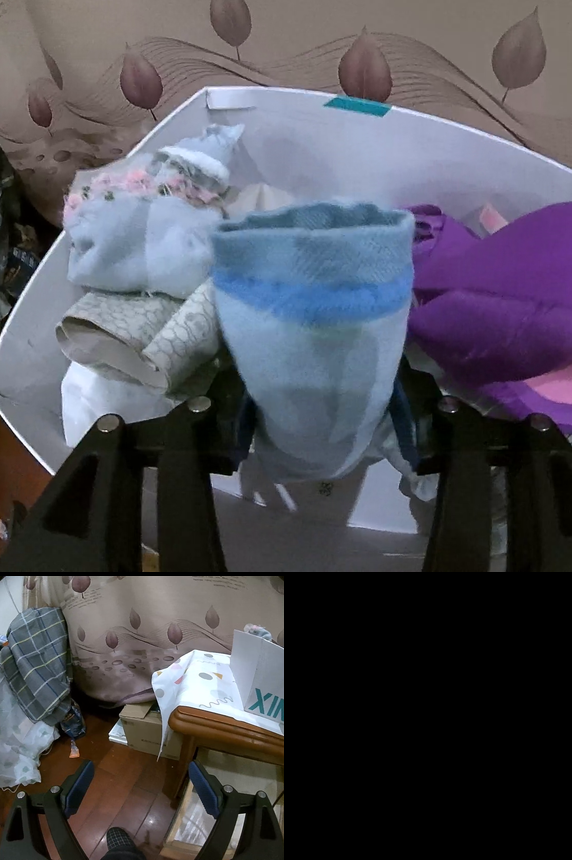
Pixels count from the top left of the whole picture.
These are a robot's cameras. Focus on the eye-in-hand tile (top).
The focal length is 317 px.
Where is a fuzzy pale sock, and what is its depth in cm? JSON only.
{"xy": [139, 233], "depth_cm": 9.5}
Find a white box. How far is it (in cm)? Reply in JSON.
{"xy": [509, 161], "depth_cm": 16.5}
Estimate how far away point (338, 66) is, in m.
0.28
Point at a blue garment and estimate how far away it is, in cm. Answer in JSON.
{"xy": [313, 316], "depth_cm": 6.8}
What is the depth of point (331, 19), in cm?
23.4
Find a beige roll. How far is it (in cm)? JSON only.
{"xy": [139, 341], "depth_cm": 8.3}
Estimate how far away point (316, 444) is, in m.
0.09
